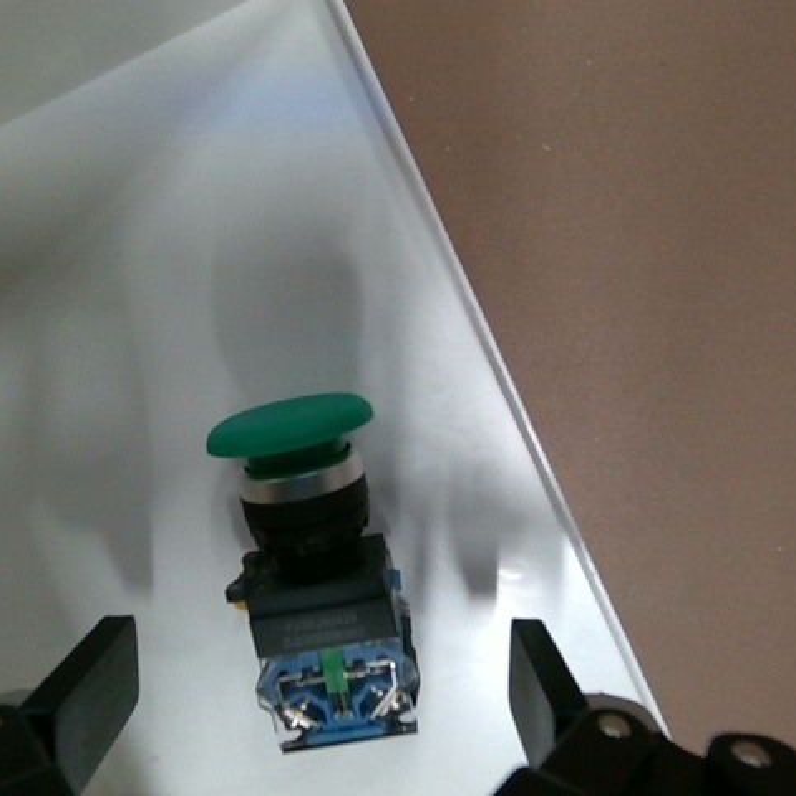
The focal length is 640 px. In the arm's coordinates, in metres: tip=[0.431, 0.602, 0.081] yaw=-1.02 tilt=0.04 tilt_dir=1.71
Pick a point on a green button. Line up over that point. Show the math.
Green button: at (312, 549)
Spot straight below the gripper: (331, 634)
Error right in the image ≈ -0.002 m
Error up in the image ≈ 0.028 m
Image right, in the arm's axes = (cos(yaw), sin(yaw)) = (cos(-1.02), sin(-1.02)) = (0.523, -0.852)
Image up, in the arm's axes = (-sin(yaw), cos(yaw)) = (0.852, 0.523)
Move = error right × image right + error up × image up = -0.002 × (0.523, -0.852) + 0.028 × (0.852, 0.523) = (0.023, 0.016) m
Target = tip + move = (0.431, 0.602) + (0.023, 0.016) = (0.454, 0.618) m
Length of the move = √(0.023² + 0.016²) = 0.028 m
Lined up before moving (within 0.02 m)? 0.028 ≥ 0.02, so no
